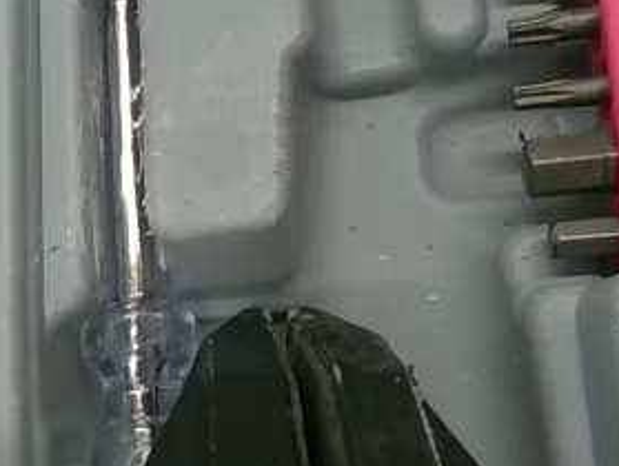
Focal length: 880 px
(1) i need the depth for point (415, 360)
(in cm) Tell me briefly.
Solution: It's about 9.9 centimetres away.
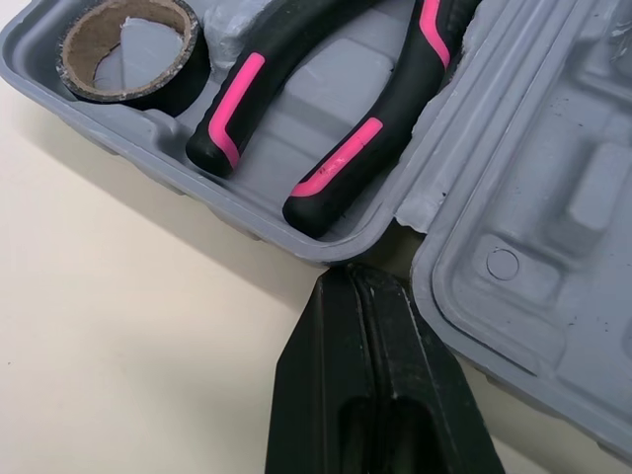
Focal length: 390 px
(2) i need the depth for point (283, 176)
(in cm) Tell me briefly.
Solution: It's about 10.2 centimetres away.
